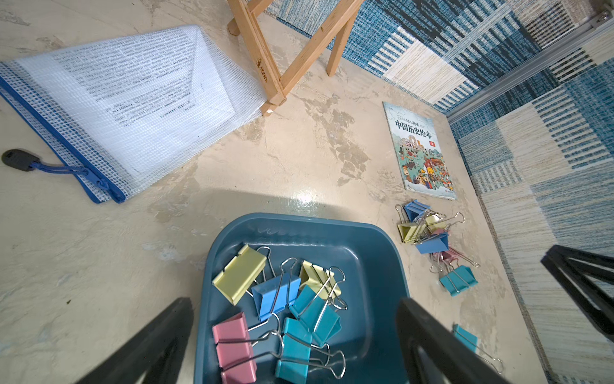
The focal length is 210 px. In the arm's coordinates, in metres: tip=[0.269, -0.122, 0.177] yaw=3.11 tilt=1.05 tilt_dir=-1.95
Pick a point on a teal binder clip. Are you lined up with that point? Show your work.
Teal binder clip: pixel (312, 311)
Going straight down, the gripper lands at: (219, 307)
Error right in the picture ≈ 0.093 m
Error up in the picture ≈ -0.004 m
Picture right, in the arm's axes = (cos(yaw), sin(yaw)) = (cos(3.11), sin(3.11)) = (-1.000, 0.032)
Picture up, in the arm's axes = (-sin(yaw), cos(yaw)) = (-0.032, -1.000)
Move = error right × picture right + error up × picture up = 0.093 × (-1.000, 0.032) + (-0.004) × (-0.032, -1.000) = (-0.093, 0.007) m
New position = tip + move = (0.269, -0.122) + (-0.093, 0.007) = (0.176, -0.115) m
Length of the move = √((-0.093)² + 0.007²) = 0.093 m
Lined up (within 0.02 m)? 0.093 ≥ 0.02, so no
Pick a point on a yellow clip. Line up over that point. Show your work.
Yellow clip: pixel (233, 280)
Going straight down, the gripper lands at: (219, 307)
Error right in the picture ≈ 0.006 m
Error up in the picture ≈ 0.022 m
Picture right, in the arm's axes = (cos(yaw), sin(yaw)) = (cos(3.11), sin(3.11)) = (-1.000, 0.032)
Picture up, in the arm's axes = (-sin(yaw), cos(yaw)) = (-0.032, -1.000)
Move = error right × picture right + error up × picture up = 0.006 × (-1.000, 0.032) + 0.022 × (-0.032, -1.000) = (-0.007, -0.022) m
New position = tip + move = (0.269, -0.122) + (-0.007, -0.022) = (0.262, -0.144) m
Length of the move = √((-0.007)² + (-0.022)²) = 0.023 m
Lined up to begin with (within 0.02 m)? 0.023 ≥ 0.02, so no
